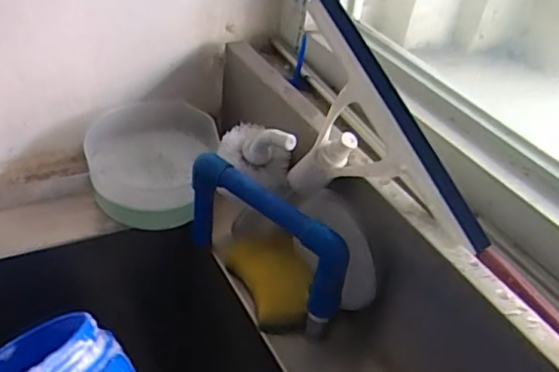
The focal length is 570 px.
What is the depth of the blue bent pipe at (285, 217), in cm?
52.6
